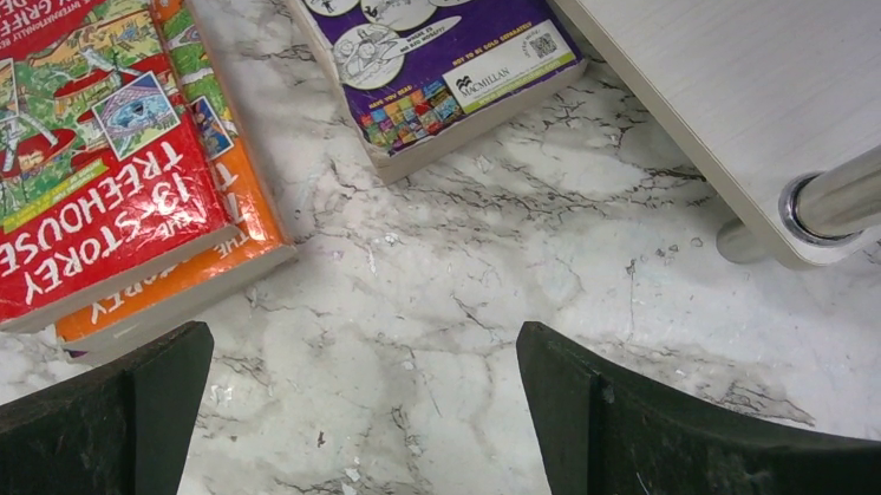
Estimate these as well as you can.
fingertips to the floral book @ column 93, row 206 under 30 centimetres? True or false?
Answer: true
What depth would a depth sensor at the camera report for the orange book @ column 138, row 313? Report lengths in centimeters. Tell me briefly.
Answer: Around 26.9 centimetres.
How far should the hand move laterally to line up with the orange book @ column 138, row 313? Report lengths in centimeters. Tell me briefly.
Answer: Approximately 12.2 centimetres to the left.
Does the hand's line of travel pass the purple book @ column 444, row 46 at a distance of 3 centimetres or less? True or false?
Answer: false
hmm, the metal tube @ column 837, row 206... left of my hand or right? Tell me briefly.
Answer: Right, I think.
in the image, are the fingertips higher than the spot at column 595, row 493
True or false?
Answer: True.
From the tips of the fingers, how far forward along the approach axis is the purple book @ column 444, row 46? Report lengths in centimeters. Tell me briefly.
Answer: That'd be 19.9 centimetres.
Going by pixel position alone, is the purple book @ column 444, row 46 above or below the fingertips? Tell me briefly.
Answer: The purple book @ column 444, row 46 appears above the fingertips in the photo.
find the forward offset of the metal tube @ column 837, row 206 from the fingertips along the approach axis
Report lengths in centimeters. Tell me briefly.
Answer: That'd be 5.1 centimetres.
